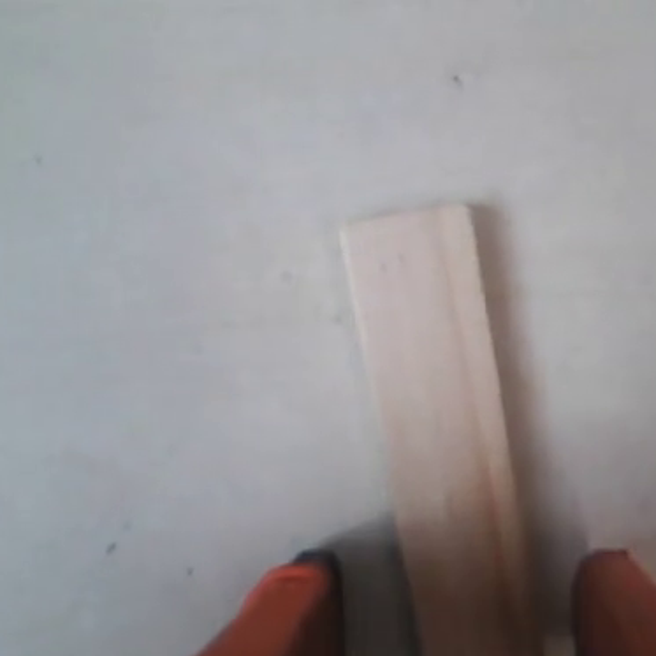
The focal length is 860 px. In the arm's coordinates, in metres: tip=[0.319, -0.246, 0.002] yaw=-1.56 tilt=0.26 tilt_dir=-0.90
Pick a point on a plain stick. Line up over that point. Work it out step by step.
Plain stick: pixel (442, 477)
Spot straight below the gripper: (466, 613)
Error right in the picture ≈ -0.003 m
Error up in the picture ≈ 0.019 m
Picture right, in the arm's axes = (cos(yaw), sin(yaw)) = (cos(-1.56), sin(-1.56)) = (0.011, -1.000)
Picture up, in the arm's axes = (-sin(yaw), cos(yaw)) = (1.000, 0.011)
Move = error right × picture right + error up × picture up = -0.003 × (0.011, -1.000) + 0.019 × (1.000, 0.011) = (0.019, 0.003) m
New position = tip + move = (0.319, -0.246) + (0.019, 0.003) = (0.338, -0.243) m
Length of the move = √(0.019² + 0.003²) = 0.019 m
Lined up before moving (within 0.02 m)? 0.019 < 0.02, so yes
